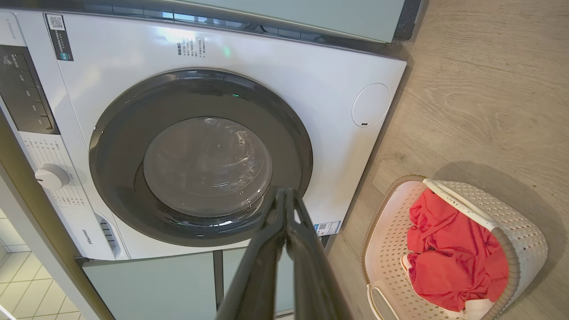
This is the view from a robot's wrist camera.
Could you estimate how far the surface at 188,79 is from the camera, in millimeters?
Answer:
385 mm
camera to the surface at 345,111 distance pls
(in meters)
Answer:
0.552 m
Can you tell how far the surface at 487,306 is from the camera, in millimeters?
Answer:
329 mm
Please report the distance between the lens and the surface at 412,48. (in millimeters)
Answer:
550 mm
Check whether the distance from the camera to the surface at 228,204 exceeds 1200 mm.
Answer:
no
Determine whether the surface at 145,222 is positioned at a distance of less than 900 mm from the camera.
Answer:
yes
